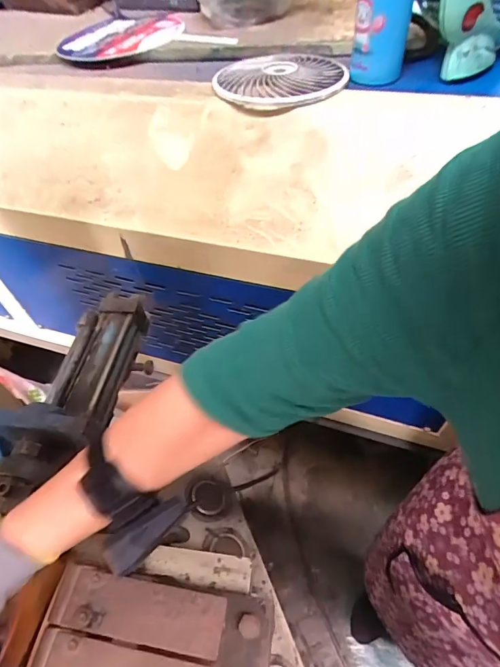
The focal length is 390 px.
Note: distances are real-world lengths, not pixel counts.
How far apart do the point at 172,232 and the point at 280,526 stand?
1164mm

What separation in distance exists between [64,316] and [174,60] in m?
0.569

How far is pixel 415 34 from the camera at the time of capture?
0.558 m

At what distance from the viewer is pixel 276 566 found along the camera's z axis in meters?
1.300

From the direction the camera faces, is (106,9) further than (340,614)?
No

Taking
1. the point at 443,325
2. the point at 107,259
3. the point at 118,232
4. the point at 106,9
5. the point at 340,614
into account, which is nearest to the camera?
the point at 443,325

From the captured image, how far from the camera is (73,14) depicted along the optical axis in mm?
930

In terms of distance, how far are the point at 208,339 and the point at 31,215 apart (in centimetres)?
36.6

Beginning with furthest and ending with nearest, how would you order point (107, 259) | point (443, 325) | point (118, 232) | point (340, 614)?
point (340, 614), point (107, 259), point (118, 232), point (443, 325)

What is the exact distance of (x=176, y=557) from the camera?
19.34 inches

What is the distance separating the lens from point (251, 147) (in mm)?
525

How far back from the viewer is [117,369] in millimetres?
613

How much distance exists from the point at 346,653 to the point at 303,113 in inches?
55.38

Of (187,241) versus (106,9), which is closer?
(187,241)

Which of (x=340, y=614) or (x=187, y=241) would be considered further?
(x=340, y=614)

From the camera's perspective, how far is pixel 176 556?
19.37 inches

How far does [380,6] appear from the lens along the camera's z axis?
1.472 feet

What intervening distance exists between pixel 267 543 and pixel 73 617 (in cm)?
109.1

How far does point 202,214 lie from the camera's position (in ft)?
1.829

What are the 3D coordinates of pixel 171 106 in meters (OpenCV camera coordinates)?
(-0.115, -0.333, 0.574)

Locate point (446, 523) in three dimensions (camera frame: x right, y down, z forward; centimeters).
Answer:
(21.2, 20.5, 42.3)

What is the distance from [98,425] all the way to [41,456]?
4.25 inches

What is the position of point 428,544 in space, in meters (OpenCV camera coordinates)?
(0.205, 0.243, 0.451)
